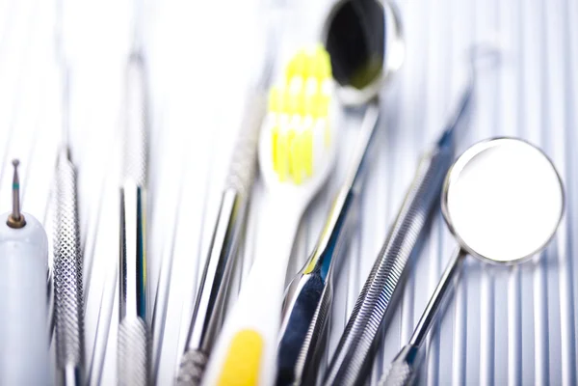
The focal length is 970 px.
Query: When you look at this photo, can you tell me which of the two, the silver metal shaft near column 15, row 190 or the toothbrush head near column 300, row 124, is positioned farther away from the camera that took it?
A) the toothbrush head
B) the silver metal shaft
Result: A) the toothbrush head
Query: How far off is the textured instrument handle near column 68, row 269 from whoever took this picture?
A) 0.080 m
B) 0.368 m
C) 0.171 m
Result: C) 0.171 m
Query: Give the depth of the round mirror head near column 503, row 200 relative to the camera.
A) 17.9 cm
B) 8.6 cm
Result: A) 17.9 cm
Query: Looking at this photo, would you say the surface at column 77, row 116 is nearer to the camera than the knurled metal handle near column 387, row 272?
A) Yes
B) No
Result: B) No
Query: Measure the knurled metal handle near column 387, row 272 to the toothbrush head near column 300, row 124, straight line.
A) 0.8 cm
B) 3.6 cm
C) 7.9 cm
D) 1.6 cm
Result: B) 3.6 cm
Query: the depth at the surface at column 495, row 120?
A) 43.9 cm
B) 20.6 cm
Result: B) 20.6 cm
